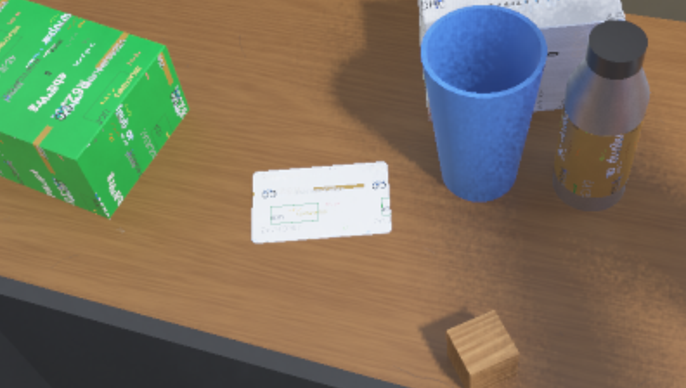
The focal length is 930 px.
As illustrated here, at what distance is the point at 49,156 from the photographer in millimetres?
560

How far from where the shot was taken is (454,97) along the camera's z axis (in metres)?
0.490

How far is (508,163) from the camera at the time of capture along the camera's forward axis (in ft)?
1.789

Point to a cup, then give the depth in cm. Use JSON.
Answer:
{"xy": [482, 122], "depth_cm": 50.1}

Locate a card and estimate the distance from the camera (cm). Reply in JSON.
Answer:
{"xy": [321, 203], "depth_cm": 58.6}

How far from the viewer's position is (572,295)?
0.532m

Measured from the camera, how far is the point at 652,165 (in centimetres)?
57.9

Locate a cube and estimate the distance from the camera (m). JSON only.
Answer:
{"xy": [482, 352], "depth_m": 0.486}

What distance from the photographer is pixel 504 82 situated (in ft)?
1.811

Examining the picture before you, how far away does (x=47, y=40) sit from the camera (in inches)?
23.77

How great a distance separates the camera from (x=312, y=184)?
0.595 meters
